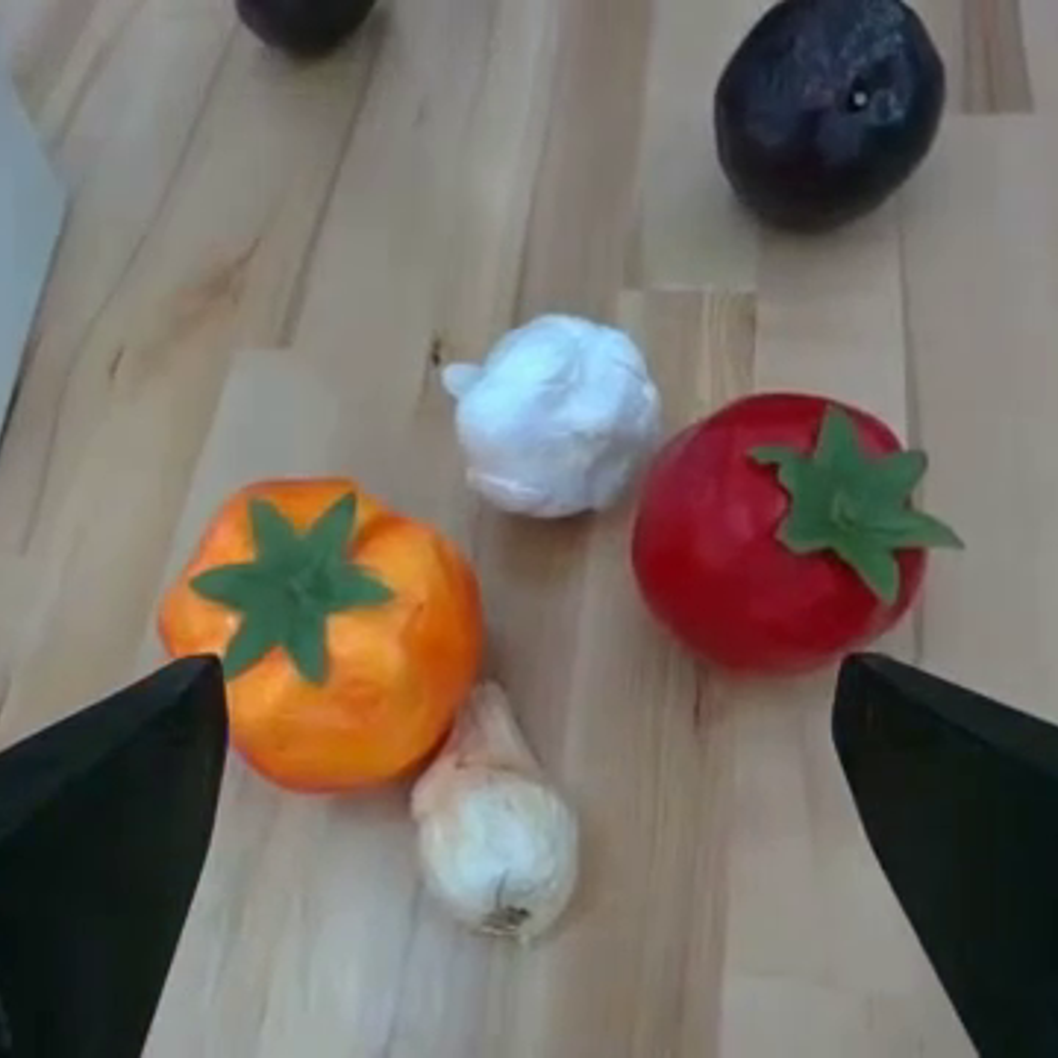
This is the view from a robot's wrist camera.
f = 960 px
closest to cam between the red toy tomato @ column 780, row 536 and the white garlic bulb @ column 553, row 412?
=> the red toy tomato
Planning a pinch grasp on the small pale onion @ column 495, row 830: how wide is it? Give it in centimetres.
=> 3.6 cm
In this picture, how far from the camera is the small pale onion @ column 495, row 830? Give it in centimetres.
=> 21.2 cm
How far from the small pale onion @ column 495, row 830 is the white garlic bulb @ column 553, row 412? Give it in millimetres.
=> 105 mm
